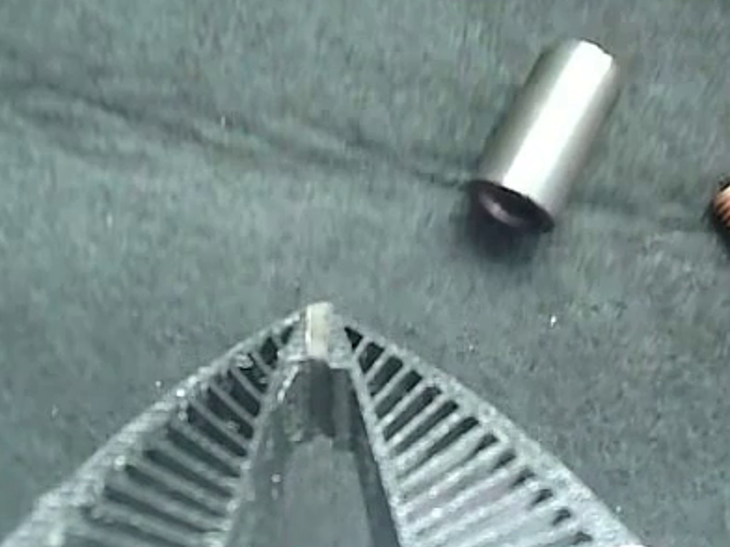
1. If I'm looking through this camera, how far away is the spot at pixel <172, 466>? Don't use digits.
Four inches
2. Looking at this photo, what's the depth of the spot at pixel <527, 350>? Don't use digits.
Six inches
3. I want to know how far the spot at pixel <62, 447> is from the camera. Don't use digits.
Five inches
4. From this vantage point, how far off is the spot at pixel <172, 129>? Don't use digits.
Six inches
